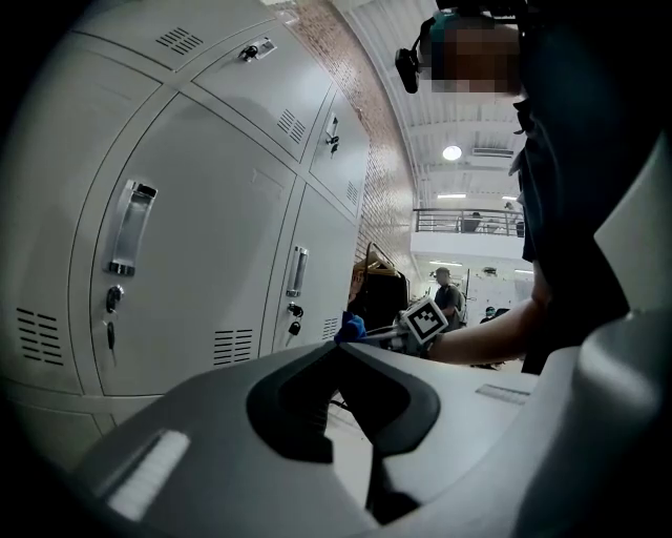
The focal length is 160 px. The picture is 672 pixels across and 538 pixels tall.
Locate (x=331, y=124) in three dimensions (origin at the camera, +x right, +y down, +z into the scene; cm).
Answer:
(-1.3, -43.2, 38.3)

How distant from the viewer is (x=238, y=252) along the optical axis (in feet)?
0.741

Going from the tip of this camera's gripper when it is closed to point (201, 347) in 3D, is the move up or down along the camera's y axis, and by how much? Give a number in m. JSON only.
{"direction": "down", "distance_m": 0.064}

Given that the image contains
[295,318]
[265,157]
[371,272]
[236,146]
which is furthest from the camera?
[371,272]

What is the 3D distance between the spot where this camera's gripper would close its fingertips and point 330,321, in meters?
0.366

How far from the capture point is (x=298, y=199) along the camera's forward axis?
12.56 inches

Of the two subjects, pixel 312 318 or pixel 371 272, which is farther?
pixel 371 272

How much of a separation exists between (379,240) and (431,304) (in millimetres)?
1911

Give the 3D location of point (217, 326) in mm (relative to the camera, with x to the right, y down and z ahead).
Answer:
(-178, 90, 200)

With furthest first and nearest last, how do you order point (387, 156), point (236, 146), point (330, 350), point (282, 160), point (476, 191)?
point (476, 191)
point (387, 156)
point (282, 160)
point (236, 146)
point (330, 350)

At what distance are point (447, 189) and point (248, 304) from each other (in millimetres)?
6248

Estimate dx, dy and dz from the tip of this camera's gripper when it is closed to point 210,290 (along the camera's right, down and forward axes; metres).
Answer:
(-0.187, -0.020, 0.081)

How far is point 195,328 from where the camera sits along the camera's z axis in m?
0.172

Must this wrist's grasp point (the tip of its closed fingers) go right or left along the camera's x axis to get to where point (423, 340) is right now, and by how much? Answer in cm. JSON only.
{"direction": "right", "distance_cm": 15.5}

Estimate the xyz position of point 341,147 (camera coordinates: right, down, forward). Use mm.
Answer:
(20, -388, 443)

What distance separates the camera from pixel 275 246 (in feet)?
0.932

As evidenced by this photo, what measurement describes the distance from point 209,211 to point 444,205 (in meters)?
6.106

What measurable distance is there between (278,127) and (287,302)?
0.361 metres

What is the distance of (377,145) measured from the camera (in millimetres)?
1876

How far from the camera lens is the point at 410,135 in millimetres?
3342

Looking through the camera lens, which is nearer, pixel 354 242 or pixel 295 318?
pixel 295 318

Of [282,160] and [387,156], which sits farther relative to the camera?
[387,156]

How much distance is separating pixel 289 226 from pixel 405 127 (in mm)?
4860

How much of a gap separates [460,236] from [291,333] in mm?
5060

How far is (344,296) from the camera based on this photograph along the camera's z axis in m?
0.521

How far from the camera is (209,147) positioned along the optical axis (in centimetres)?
15.9

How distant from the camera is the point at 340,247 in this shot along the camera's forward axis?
1.594ft
